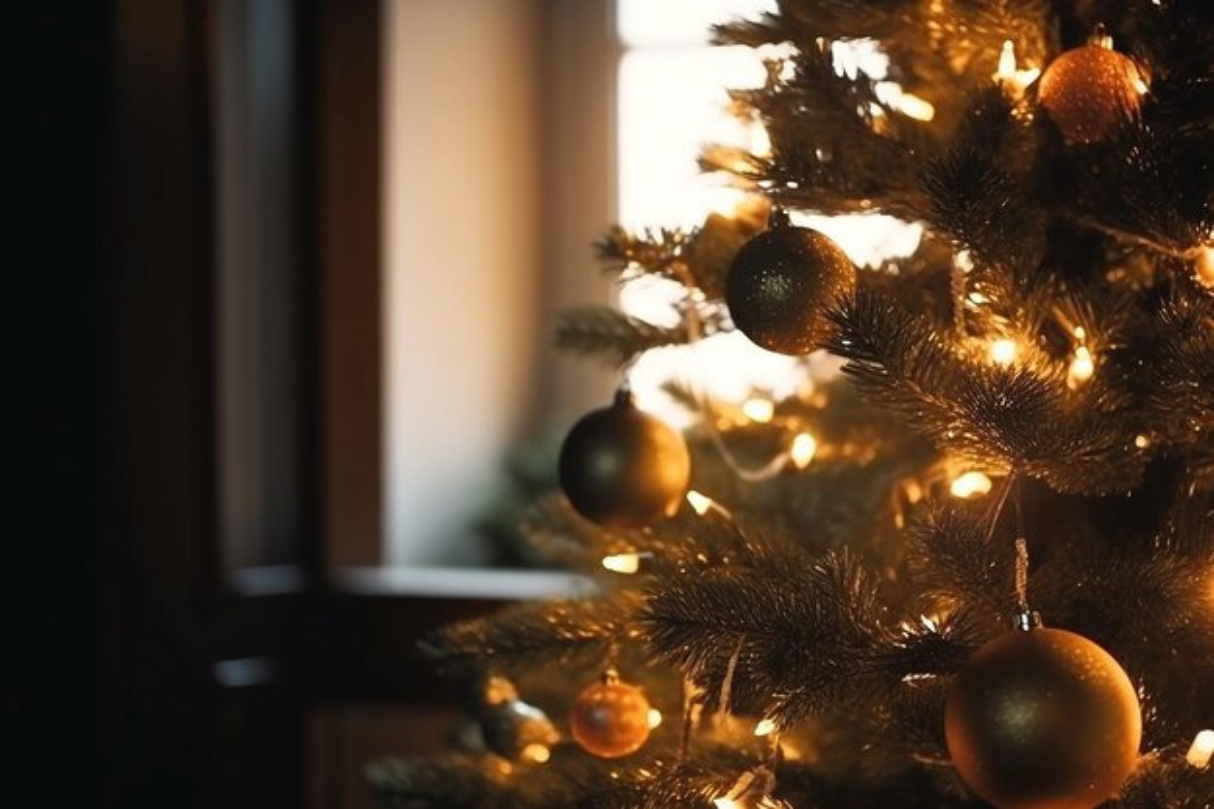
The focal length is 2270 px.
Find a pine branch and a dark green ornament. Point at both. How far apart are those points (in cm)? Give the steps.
Pine branch: at (980, 402), depth: about 100.5 cm
Dark green ornament: at (623, 466), depth: about 119.4 cm
Gap across the image: about 16.0 cm
Depth gap = 119.4 - 100.5 = 18.9 cm
Distance = sqrt(gap across the image^2 + depth gap^2) = sqrt(16.0^2 + 18.9^2) = 24.8 cm
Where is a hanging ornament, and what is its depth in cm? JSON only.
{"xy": [786, 286], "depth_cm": 106.7}
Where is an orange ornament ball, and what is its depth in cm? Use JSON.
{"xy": [1090, 92], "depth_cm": 105.4}
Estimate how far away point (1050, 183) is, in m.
1.120
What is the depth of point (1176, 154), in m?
1.036
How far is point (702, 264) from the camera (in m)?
1.217
